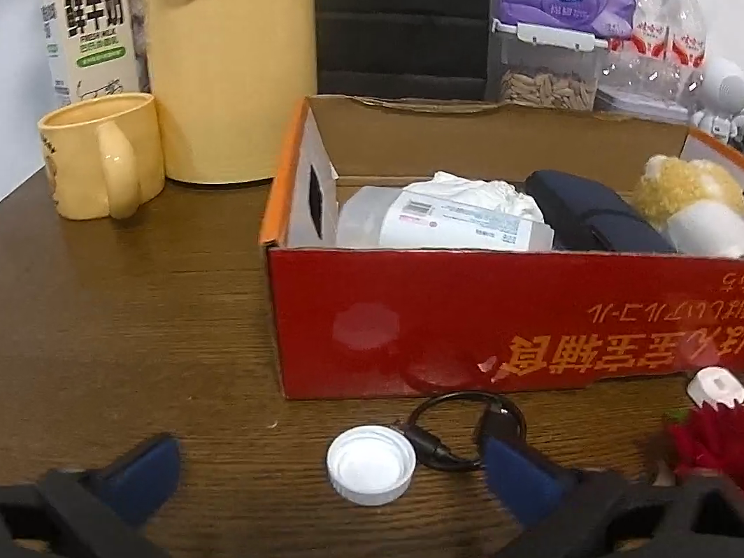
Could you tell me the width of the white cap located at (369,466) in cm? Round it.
About 3 cm

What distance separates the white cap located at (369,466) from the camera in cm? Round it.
About 17 cm

